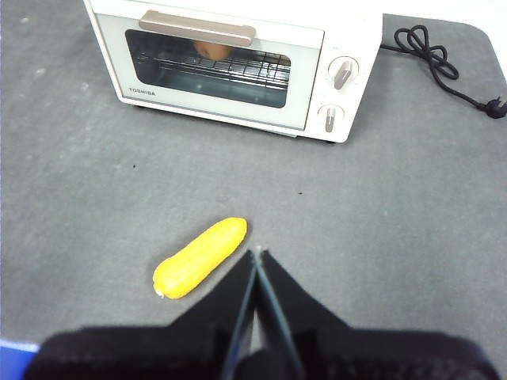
Was the camera aimed too far left to have the handle centred?
Answer:
no
If I pad the canvas so the handle ends up centred, which side needs no padding, right or left?
Answer:
right
Working up from the photo's lower edge, would the bumpy yellow corn cob be met later than the handle?
Answer:
no
